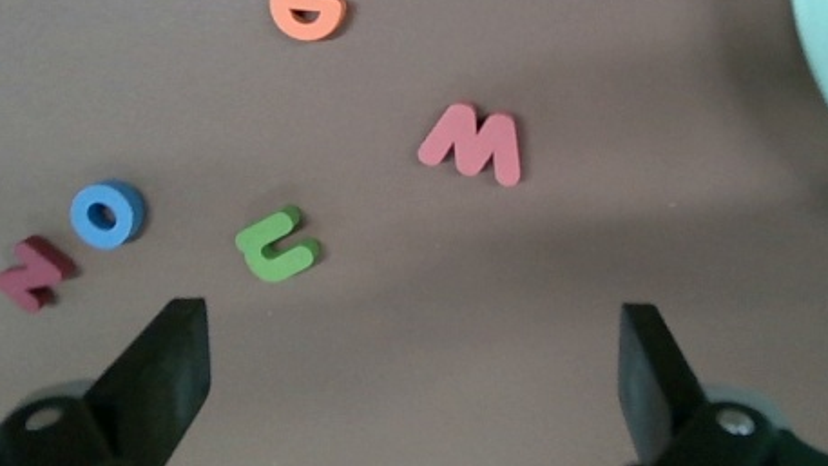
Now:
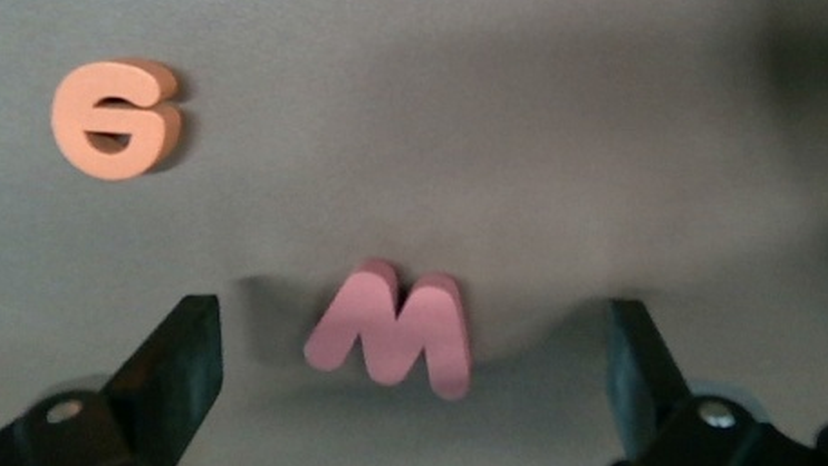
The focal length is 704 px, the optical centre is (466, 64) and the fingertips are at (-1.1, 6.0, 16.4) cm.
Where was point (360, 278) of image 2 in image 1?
[455, 108]
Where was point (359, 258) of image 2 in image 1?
[453, 99]
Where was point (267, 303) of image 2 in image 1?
[394, 128]
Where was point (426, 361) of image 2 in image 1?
[494, 164]
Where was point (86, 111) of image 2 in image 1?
out of view
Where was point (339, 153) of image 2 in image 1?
[445, 33]
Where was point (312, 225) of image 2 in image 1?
[424, 79]
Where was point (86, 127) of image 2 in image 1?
[291, 6]
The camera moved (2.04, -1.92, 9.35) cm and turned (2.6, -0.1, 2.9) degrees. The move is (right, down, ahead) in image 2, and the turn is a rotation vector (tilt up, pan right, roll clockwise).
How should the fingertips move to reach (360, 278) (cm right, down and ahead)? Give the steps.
Same point in image 1: (455, 108)
Lens distortion: small
Corrected for the turn = (455, 108) rotated by (-2.6, 0.1, -2.9) degrees = (459, 141)
Parallax in y = 141 - 278 = -137 px
Pixels from centre = 141 - 64 = 77 px
Depth = (focal length × move down - pixels from centre × move ahead) / parallax = (704 × (-1.92) - 77 × 9.35) / (-137) = (-1351.68 - 719.95) / (-137) = -2071.63 / (-137) = 15.1 cm
Right of the camera = (x - centre x) × depth / focal length = (360 - 466) × 15.1 / 704 = -2.3 cm
Down from the camera = (y - centre y) × depth / focal length = (278 - 64) × 15.1 / 704 = 4.6 cm
Offset = (right, down, depth) - fingertips = (-2.3, 4.6, 15.1) - (-1.1, 6.0, 16.4) = (-1.2, -1.4, -1.3) cm
Between the fingers? maybe
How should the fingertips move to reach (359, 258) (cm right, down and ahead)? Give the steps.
Same point in image 1: (453, 99)
Lens distortion: small
Corrected for the turn = (453, 99) rotated by (-2.6, 0.1, -2.9) degrees = (457, 132)
Parallax in y = 132 - 258 = -126 px
Pixels from centre = 132 - 64 = 68 px
Depth = (focal length × move down - pixels from centre × move ahead) / parallax = (704 × (-1.92) - 68 × 9.35) / (-126) = (-1351.68 - 635.8) / (-126) = -1987.48 / (-126) = 15.8 cm
Right of the camera = (x - centre x) × depth / focal length = (359 - 466) × 15.8 / 704 = -2.4 cm
Down from the camera = (y - centre y) × depth / focal length = (258 - 64) × 15.8 / 704 = 4.4 cm
Offset = (right, down, depth) - fingertips = (-2.4, 4.4, 15.8) - (-1.1, 6.0, 16.4) = (-1.3, -1.6, -0.6) cm
Between the fingers? maybe
